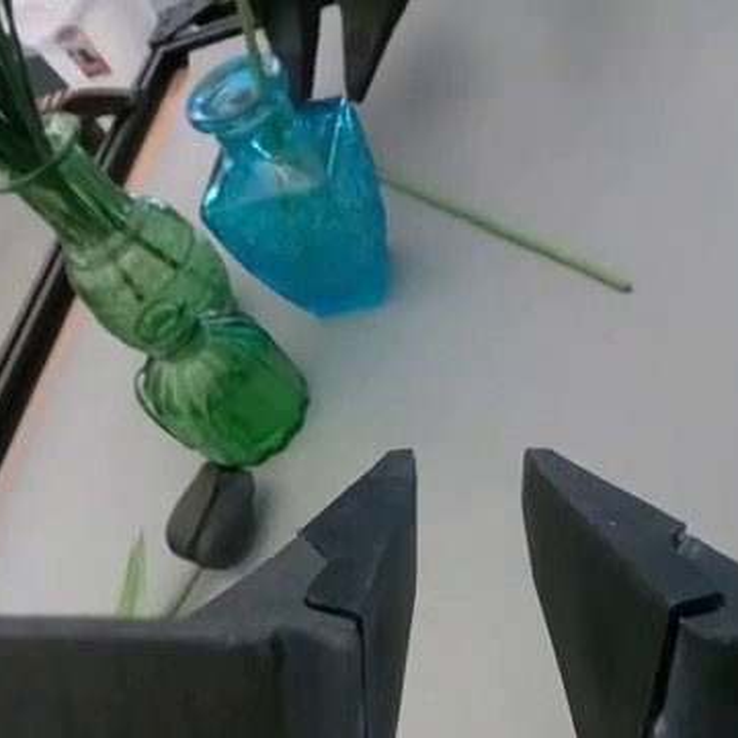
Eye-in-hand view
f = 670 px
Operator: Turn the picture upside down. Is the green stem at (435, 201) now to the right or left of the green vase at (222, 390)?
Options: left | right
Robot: left
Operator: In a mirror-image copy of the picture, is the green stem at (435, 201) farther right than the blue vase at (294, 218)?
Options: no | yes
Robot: no
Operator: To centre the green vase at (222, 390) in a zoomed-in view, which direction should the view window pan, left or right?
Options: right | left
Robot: left
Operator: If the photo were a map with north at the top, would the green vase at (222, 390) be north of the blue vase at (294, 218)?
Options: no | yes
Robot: no
